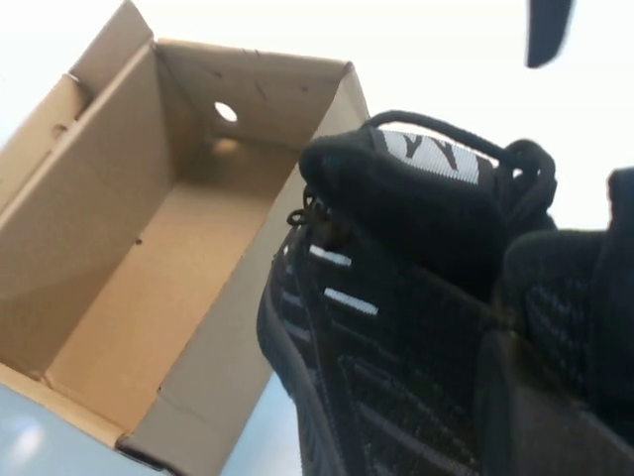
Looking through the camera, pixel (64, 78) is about 67.1 centimeters away.
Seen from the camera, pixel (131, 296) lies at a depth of 57.1 centimeters.
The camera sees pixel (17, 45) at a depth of 68.7 centimeters.
